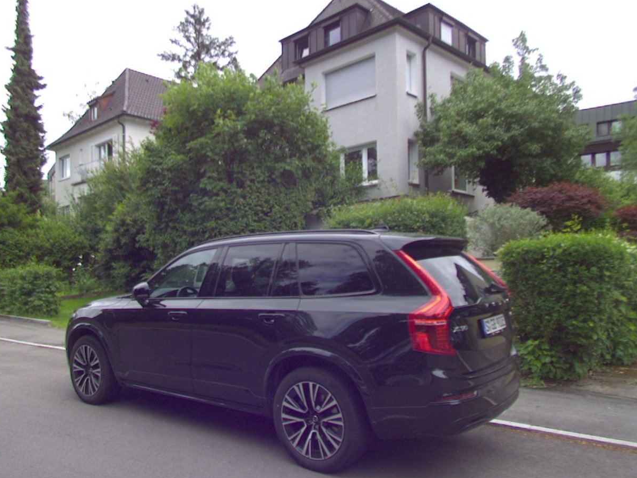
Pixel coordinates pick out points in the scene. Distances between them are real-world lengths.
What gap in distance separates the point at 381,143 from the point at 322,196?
11.3 feet

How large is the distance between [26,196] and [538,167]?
24.9m

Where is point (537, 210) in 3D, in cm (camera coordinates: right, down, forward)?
(500, -62, 1325)

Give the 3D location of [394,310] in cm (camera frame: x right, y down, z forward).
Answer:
(49, 46, 360)

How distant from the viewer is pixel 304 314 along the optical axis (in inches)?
153

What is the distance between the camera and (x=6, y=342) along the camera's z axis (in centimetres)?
1000

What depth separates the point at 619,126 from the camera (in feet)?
142

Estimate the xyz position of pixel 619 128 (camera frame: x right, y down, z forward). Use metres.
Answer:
(21.55, -7.75, 42.56)

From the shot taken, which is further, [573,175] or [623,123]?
[623,123]

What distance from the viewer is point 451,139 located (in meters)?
16.8

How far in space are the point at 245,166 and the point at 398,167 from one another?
6285mm

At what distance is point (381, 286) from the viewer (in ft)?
12.3

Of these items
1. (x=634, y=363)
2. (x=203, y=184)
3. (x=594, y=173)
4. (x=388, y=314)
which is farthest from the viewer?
(x=594, y=173)

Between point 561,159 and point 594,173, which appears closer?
point 561,159

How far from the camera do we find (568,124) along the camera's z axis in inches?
654

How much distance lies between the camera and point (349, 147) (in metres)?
18.8

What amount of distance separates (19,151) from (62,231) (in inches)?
442

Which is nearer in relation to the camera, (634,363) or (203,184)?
(634,363)

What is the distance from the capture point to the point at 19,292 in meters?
13.0

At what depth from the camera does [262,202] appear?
12.8 meters

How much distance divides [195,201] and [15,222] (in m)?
9.62

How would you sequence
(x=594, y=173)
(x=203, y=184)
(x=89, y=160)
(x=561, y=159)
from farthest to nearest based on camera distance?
(x=89, y=160) → (x=594, y=173) → (x=561, y=159) → (x=203, y=184)

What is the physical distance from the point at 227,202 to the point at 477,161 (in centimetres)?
776
